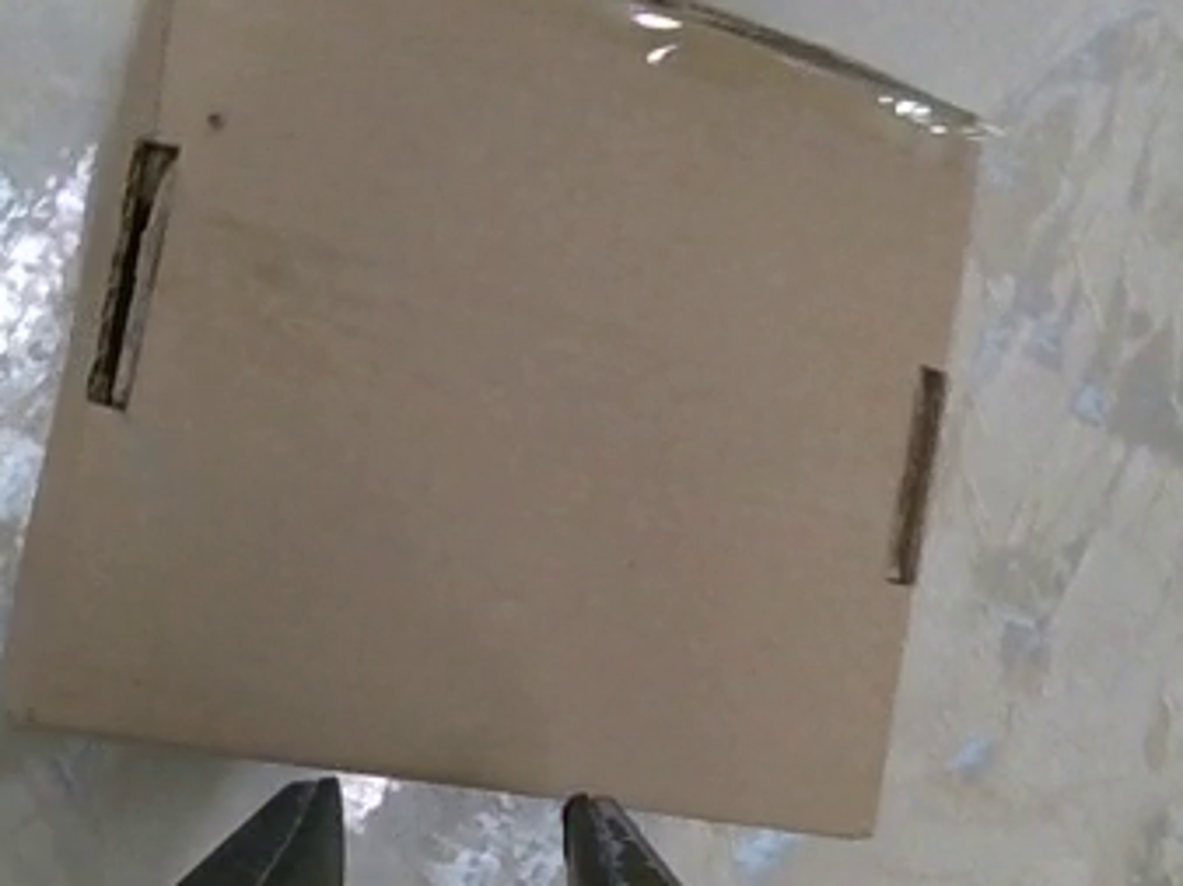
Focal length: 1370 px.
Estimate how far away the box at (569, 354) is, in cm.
17.6
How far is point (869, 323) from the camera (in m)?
0.183
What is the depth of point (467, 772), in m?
0.163
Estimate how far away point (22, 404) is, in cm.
20.1
